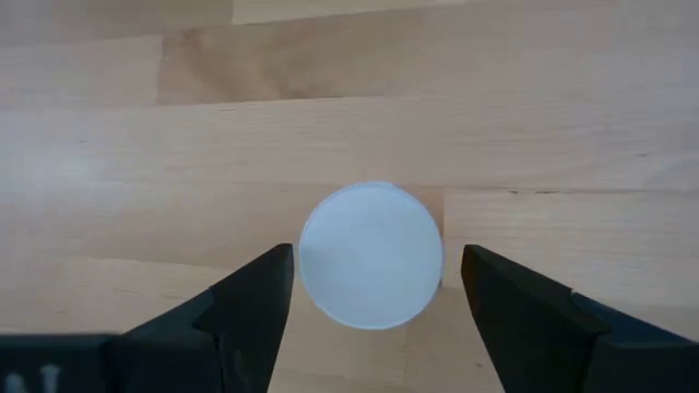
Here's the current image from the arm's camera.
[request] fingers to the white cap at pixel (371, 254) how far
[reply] approximately 0.004 meters
